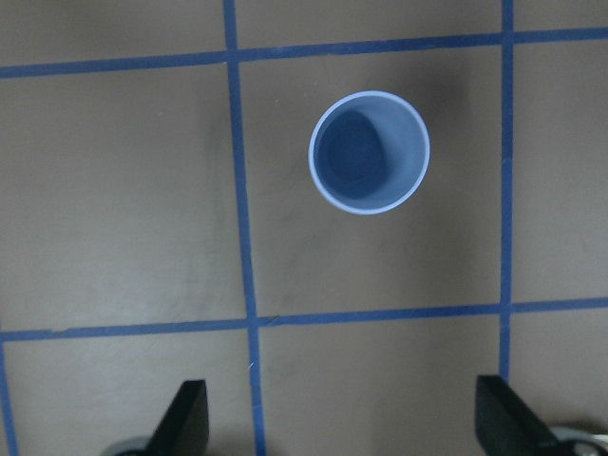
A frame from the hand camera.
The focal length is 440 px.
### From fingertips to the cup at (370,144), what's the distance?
~269 millimetres

